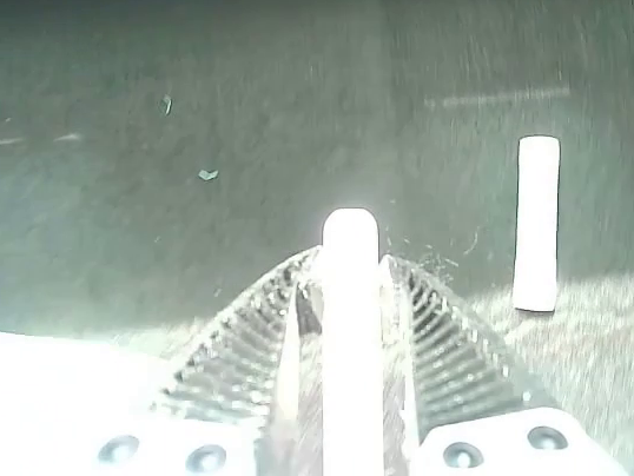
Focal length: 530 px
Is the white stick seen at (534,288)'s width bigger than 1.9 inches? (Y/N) N.
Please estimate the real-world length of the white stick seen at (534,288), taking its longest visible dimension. About 3.7 inches.
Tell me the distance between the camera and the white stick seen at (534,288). About 11.2 inches.
